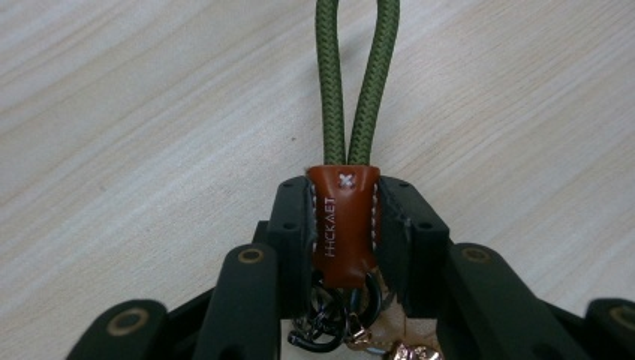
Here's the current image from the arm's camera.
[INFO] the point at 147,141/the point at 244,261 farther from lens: The point at 147,141
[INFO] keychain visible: Yes
